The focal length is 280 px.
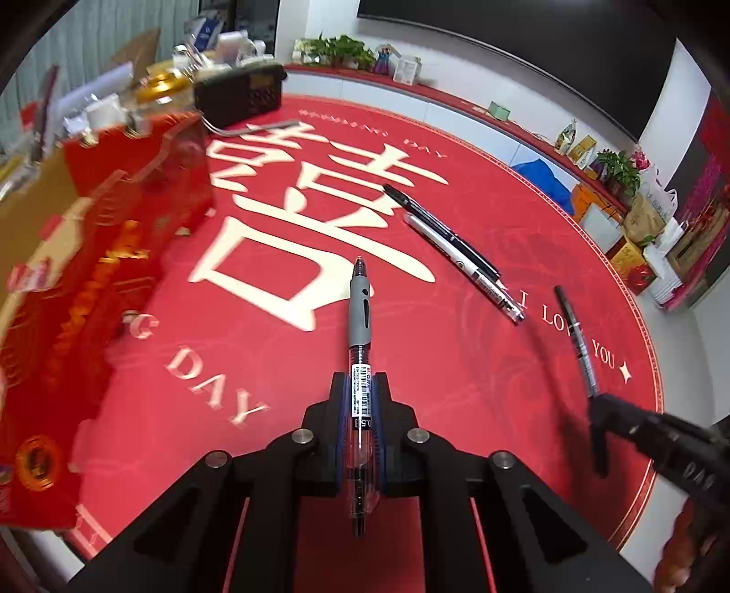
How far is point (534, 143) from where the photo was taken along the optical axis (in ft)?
3.584

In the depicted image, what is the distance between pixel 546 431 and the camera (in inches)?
5.94

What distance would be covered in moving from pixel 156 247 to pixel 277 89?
0.369 metres

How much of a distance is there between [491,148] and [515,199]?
1324mm

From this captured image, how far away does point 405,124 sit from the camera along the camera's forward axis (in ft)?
1.329

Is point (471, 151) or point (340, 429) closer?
point (340, 429)

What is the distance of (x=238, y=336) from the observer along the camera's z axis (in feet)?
0.515

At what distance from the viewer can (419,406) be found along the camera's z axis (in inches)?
5.96

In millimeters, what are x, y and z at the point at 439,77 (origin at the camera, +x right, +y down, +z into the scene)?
(519, -1491, 1264)

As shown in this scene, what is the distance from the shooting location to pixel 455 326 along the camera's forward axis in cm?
18.6

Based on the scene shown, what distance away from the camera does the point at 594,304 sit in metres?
0.235

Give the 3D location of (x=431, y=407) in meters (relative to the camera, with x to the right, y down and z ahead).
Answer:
(0.042, 0.055, 0.152)

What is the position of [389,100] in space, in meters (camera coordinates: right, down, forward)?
(0.183, -1.237, 1.294)

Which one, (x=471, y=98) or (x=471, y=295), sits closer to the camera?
(x=471, y=295)

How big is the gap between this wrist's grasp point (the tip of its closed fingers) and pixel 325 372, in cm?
3.0

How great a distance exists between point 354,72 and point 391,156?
5.325ft

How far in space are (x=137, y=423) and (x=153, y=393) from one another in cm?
2.2

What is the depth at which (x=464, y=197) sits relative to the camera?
28.7 cm

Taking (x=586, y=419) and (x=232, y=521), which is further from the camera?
(x=586, y=419)

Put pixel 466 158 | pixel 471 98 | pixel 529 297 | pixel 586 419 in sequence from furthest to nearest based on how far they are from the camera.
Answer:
pixel 471 98
pixel 466 158
pixel 529 297
pixel 586 419

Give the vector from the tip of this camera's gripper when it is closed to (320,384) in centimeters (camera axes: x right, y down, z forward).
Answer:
(-2.1, 0.5, 2.0)

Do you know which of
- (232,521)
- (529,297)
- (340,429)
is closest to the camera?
(232,521)

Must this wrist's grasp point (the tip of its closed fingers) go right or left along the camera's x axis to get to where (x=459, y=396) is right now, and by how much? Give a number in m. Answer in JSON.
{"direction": "right", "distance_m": 0.062}

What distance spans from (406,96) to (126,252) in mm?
1681

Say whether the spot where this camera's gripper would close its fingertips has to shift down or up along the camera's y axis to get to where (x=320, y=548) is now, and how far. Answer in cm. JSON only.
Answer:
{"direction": "down", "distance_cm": 8.2}

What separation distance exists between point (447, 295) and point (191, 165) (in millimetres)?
215

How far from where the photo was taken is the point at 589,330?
212 millimetres
